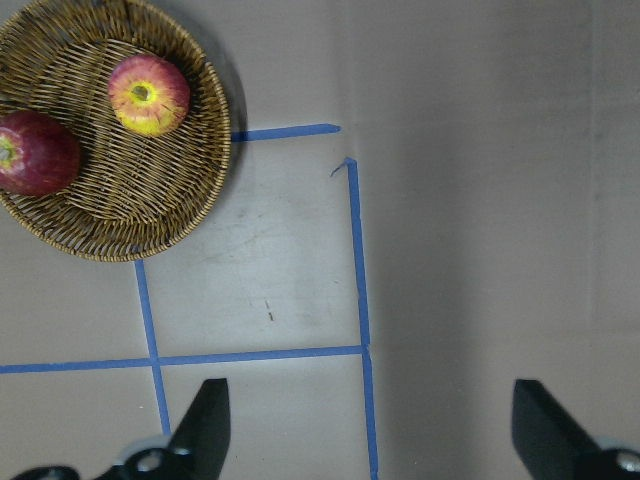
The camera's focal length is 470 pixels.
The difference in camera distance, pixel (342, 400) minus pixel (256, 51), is 2.6 inches.
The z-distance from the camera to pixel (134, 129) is 16.1 inches.
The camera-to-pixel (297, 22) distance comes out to 17.1 inches.
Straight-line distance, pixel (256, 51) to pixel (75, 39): 6.8 inches.
